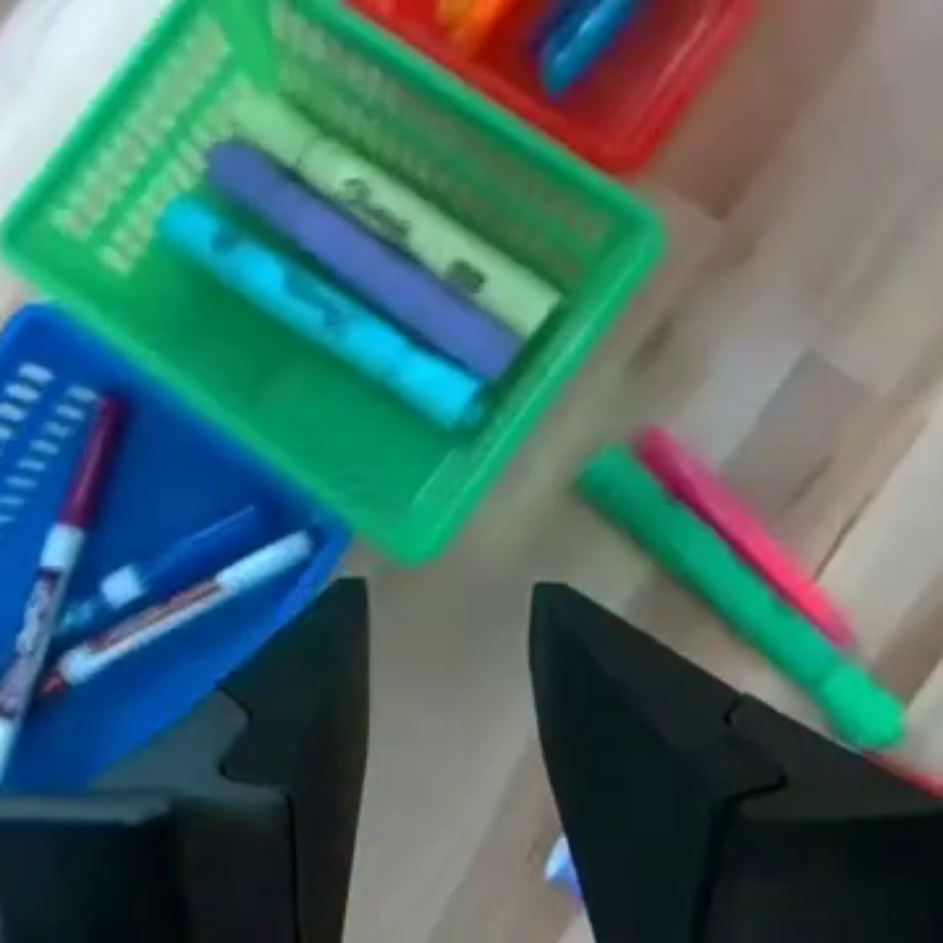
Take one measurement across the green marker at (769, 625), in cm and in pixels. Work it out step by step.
True size: about 12.2 cm
Endpoints: (591, 458), (895, 743)
Apparent size = sqrt((895 - 591)^2 + (743 - 458)^2) = 417 px
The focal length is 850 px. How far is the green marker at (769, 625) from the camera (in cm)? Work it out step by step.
Depth = focal length * true size / apparent size = 850 * 12.2 / 417 = 24.9 cm
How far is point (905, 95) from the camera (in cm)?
27.3
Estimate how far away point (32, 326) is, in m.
0.234
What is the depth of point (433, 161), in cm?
25.9
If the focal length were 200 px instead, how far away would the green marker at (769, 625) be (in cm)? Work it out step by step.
Depth = focal length * true size / apparent size = 200 * 12.2 / 417 = 5.9 cm
